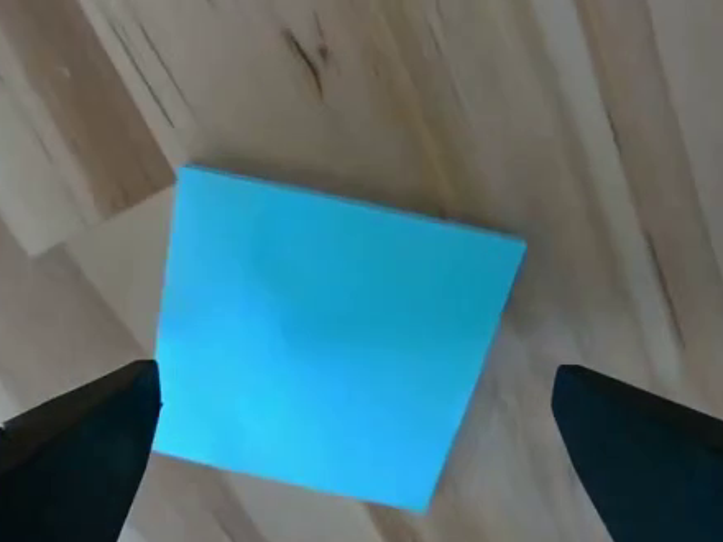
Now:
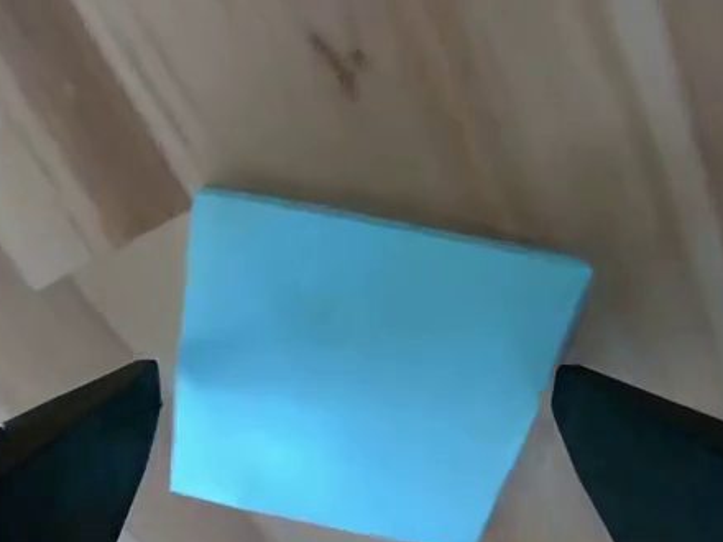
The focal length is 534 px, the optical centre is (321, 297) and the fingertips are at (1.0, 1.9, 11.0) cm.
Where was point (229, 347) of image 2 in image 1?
[206, 311]
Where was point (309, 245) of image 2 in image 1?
[280, 217]
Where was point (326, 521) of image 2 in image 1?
[289, 478]
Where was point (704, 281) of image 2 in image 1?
[622, 256]
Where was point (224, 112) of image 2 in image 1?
[206, 96]
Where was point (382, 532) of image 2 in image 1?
[341, 490]
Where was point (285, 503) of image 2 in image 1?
[255, 462]
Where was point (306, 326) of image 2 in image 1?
[276, 291]
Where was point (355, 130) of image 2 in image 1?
[322, 117]
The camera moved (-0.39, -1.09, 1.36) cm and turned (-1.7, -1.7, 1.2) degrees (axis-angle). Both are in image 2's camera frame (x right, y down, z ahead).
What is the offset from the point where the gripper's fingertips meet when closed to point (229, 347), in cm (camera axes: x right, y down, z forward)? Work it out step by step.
In image 1: (206, 311)
Lens distortion: small
With the camera's turn undone = (206, 311) rotated by (1.7, 1.7, -1.2) degrees = (223, 297)
Shift in y = 297 - 347 = -50 px
Pixels from centre = 297 - 297 = 0 px
Depth = (focal length × move down - pixels from centre × move ahead) / shift = (534 × (-1.09) - 0 × 1.36) / (-50) = (-582.06 - 0) / (-50) = -582.06 / (-50) = 11.6 cm
Right of the camera = (x - centre x) × depth / focal length = (229 - 321) × 11.6 / 534 = -2.0 cm
Down from the camera = (y - centre y) × depth / focal length = (347 - 297) × 11.6 / 534 = 1.1 cm
Offset = (right, down, depth) - fingertips = (-2.0, 1.1, 11.6) - (1.0, 1.9, 11.0) = (-3.0, -0.8, 0.6) cm
Between the fingers? maybe
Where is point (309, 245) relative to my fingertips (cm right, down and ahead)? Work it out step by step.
In image 1: (280, 217)
Lens distortion: small
With the camera's turn undone = (280, 217) rotated by (1.7, 1.7, -1.2) degrees = (294, 202)
Shift in y = 202 - 245 = -43 px
Pixels from centre = 202 - 297 = -95 px
Depth = (focal length × move down - pixels from centre × move ahead) / shift = (534 × (-1.09) - (-95) × 1.36) / (-43) = (-582.06 - (-129.2)) / (-43) = -452.86 / (-43) = 10.5 cm
Right of the camera = (x - centre x) × depth / focal length = (309 - 321) × 10.5 / 534 = -0.2 cm
Down from the camera = (y - centre y) × depth / focal length = (245 - 297) × 10.5 / 534 = -1.0 cm
Offset = (right, down, depth) - fingertips = (-0.2, -1.0, 10.5) - (1.0, 1.9, 11.0) = (-1.2, -2.9, -0.5) cm
Between the fingers? no
